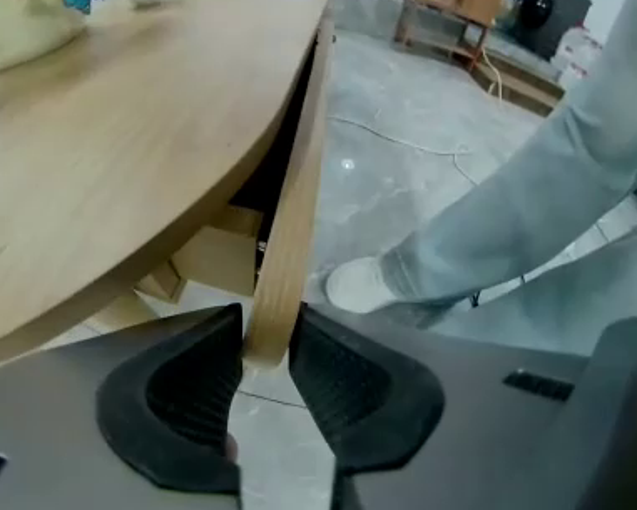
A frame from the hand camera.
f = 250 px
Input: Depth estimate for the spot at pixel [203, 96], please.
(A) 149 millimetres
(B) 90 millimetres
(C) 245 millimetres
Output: (B) 90 millimetres
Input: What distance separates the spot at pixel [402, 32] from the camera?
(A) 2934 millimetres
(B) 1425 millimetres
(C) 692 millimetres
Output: (B) 1425 millimetres
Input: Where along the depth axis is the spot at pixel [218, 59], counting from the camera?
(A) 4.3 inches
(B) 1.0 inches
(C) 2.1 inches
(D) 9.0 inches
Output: (A) 4.3 inches
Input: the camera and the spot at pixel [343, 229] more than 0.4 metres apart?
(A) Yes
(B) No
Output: (A) Yes
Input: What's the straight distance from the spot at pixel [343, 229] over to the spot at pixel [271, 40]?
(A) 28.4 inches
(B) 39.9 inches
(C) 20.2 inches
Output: (C) 20.2 inches
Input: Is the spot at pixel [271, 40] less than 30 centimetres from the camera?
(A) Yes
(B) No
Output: (A) Yes
